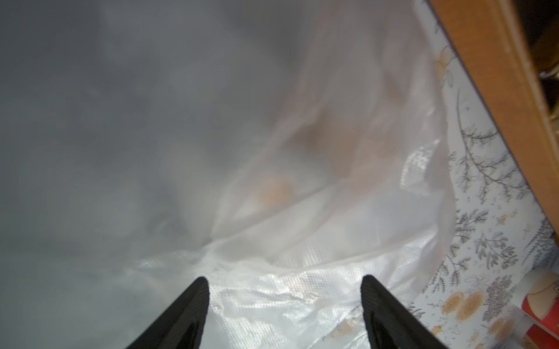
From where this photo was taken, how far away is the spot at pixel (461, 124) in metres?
0.133 m.
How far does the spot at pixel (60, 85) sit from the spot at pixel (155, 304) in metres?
0.101 m.
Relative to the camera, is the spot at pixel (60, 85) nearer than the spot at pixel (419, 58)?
Yes.
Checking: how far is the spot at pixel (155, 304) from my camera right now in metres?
0.104 m.
